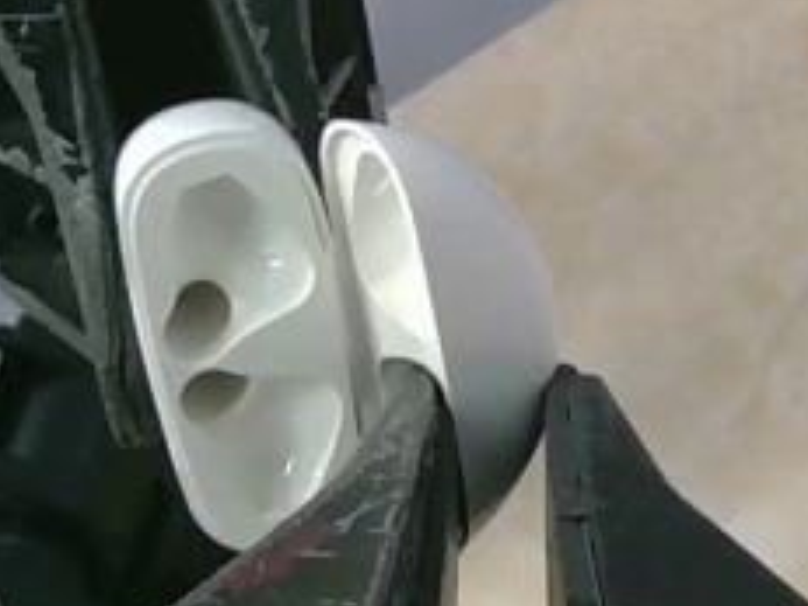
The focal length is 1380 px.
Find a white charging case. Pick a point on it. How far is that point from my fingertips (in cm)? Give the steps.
Where the fingertips would meet: at (517, 394), depth ≈ 14.9 cm
White charging case: at (278, 292), depth ≈ 15.0 cm
Ahead = object depth - fingertip depth = 15.0 - 14.9 = 0.1 cm
Right of the fingertips ≈ -2.6 cm
Down from the fingertips ≈ -1.1 cm
Distance = √(ahead² + right² + down²) = √(0.1² + (-2.6)² + (-1.1)²) = 2.8 cm
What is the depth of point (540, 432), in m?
0.143
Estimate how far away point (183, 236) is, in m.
0.147
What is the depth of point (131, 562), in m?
0.478
